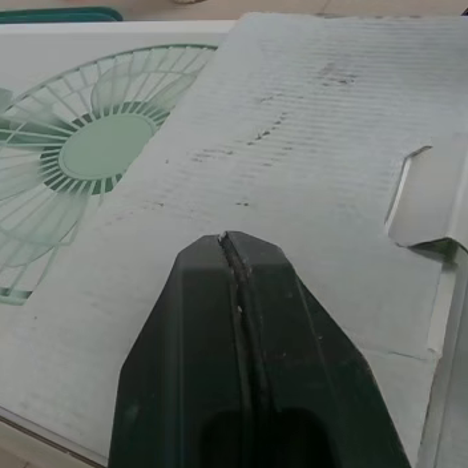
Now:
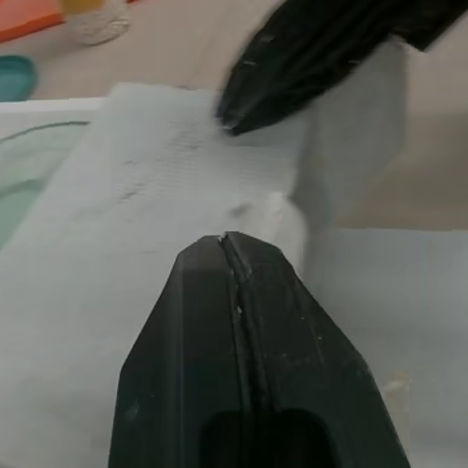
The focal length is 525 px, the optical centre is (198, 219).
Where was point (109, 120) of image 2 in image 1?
[235, 44]
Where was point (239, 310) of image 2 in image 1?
on the gripper
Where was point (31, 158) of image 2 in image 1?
[135, 80]
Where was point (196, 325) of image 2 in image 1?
on the gripper
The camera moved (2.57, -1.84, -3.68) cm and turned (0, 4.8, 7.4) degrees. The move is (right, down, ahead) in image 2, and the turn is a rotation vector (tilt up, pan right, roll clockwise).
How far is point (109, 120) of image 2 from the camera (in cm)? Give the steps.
Same point in image 1: (235, 44)
Lens distortion: small
With the camera's turn undone = (235, 44) rotated by (0, -4.8, -7.4) degrees = (168, 44)
Disparity in y = 44 - 120 = -76 px
Pixels from centre = 44 - 219 = -175 px
Depth = (focal length * move down - pixels from centre * move ahead) / disparity = (525 * (-1.84) - (-175) * (-3.68)) / (-76) = (-966 - 644) / (-76) = -1610 / (-76) = 21.2 cm
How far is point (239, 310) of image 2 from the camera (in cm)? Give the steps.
Same point in image 1: it moves with the camera, so can't triangulate
Estimated depth ~ 7.1 cm
